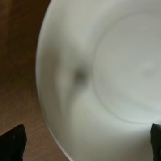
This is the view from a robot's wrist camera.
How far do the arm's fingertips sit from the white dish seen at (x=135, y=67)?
89 mm
